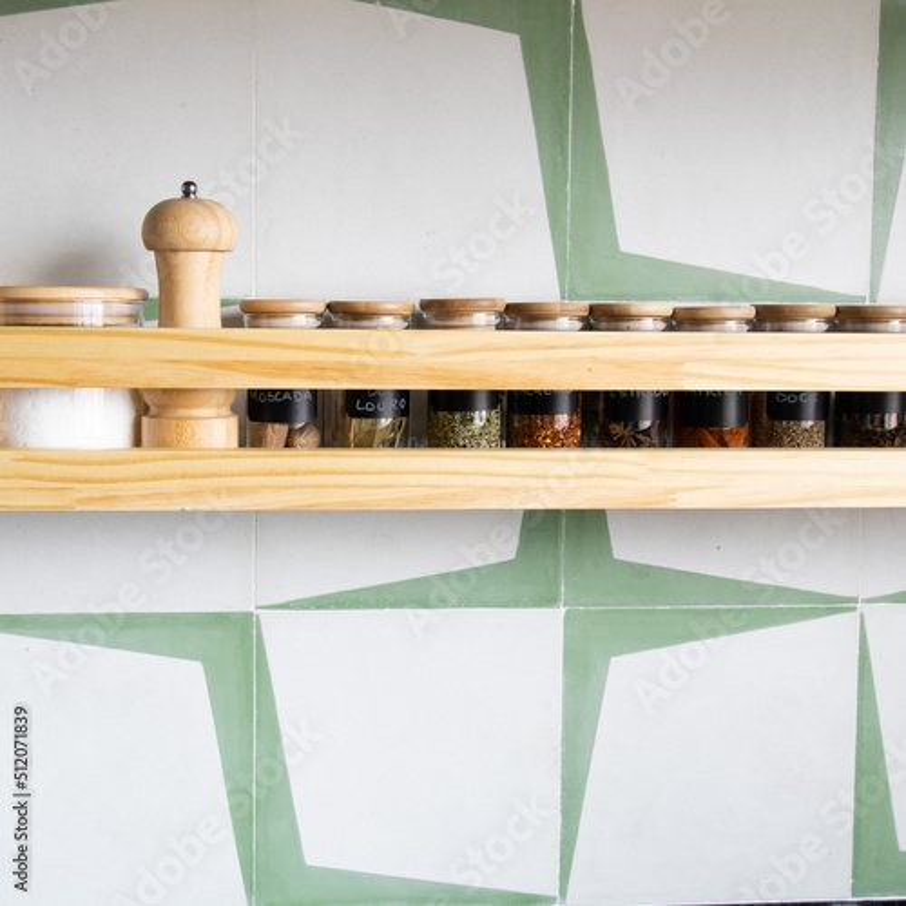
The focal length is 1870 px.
Give me the depth of the glass spice jar at <462, 404>. From the lens, the glass spice jar at <462, 404> is about 1162 millimetres away.
What's the camera depth reading for the wooden pepper grinder? The z-distance from the camera to the wooden pepper grinder is 1134 millimetres.
is the glass spice jar at <462, 404> thinner than 30 millimetres across No.
